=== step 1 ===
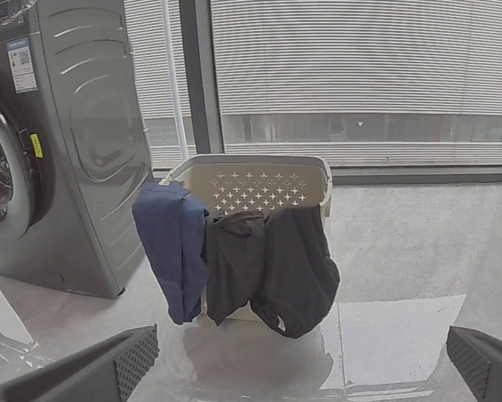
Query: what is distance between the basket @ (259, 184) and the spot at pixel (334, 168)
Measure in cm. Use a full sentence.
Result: The estimated distance from the spot at pixel (334, 168) to the basket @ (259, 184) is 66.4 centimetres.
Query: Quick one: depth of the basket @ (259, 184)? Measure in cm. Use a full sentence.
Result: Seen from the camera, the basket @ (259, 184) lies at a depth of 84.9 centimetres.
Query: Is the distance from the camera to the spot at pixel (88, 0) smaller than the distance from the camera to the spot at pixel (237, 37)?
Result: yes
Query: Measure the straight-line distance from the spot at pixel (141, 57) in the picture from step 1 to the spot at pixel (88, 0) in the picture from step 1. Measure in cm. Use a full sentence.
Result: The real-world distance between the spot at pixel (141, 57) in the picture from step 1 and the spot at pixel (88, 0) in the picture from step 1 is approximately 62.6 centimetres.
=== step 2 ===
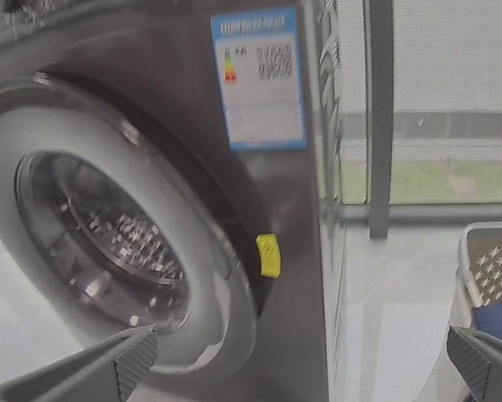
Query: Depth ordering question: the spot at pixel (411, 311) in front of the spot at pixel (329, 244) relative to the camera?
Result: no
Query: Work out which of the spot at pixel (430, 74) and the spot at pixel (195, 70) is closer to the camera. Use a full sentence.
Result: Measured from the camera, the closer of the spot at pixel (430, 74) and the spot at pixel (195, 70) is the spot at pixel (195, 70).
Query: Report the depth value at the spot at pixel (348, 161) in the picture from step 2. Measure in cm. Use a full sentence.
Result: The camera sees the spot at pixel (348, 161) in the picture from step 2 at a depth of 104.8 centimetres.
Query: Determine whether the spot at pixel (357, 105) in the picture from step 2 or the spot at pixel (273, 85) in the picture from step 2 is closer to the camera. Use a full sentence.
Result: Depth-wise, of the spot at pixel (357, 105) in the picture from step 2 and the spot at pixel (273, 85) in the picture from step 2, the nearer is the spot at pixel (273, 85) in the picture from step 2.
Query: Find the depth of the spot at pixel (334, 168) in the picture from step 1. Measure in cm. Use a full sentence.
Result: The picture puts the spot at pixel (334, 168) in the picture from step 1 at a depth of 140.0 centimetres.
